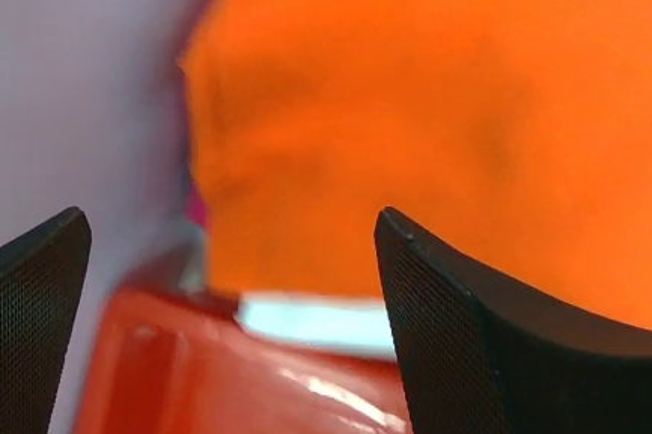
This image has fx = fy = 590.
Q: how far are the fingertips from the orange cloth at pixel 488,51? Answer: 12.1 cm
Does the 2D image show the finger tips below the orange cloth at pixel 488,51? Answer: yes
